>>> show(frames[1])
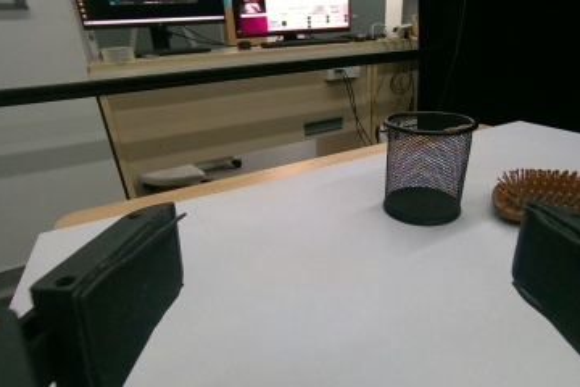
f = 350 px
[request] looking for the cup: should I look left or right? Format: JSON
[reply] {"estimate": "right"}
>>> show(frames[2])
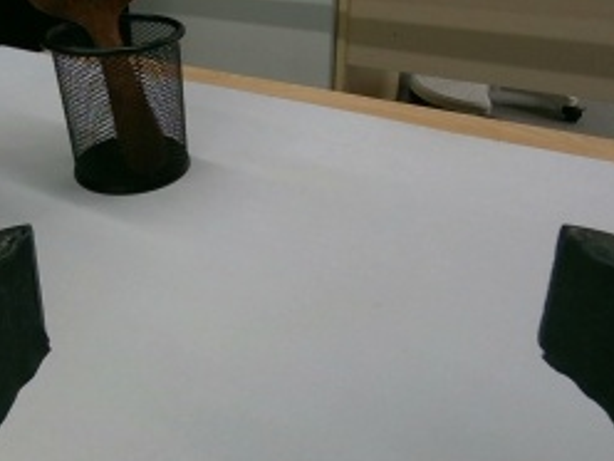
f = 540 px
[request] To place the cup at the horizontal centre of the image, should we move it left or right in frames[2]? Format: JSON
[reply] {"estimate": "right"}
